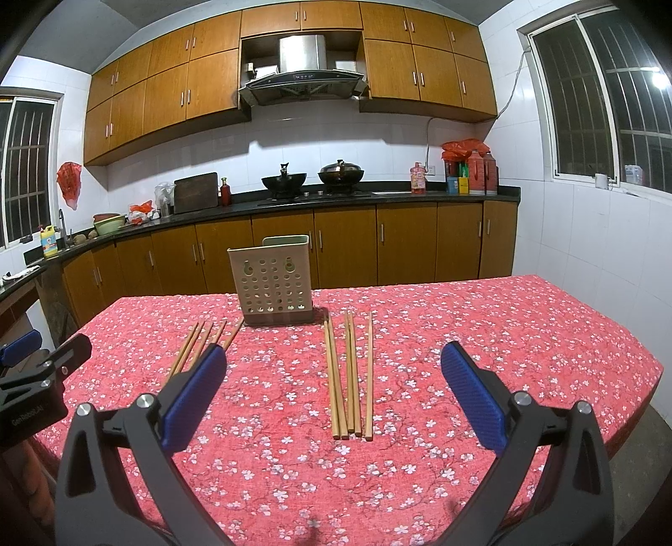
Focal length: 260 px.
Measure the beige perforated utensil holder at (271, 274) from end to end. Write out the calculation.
Physical span ≈ 15.7 cm
Opposite edges: (267, 237), (273, 324)
Span in pixels = √((273 − 267)² + (324 − 237)²) = 87 px
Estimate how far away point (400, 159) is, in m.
1.97
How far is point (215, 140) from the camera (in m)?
1.79
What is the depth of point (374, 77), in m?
1.42
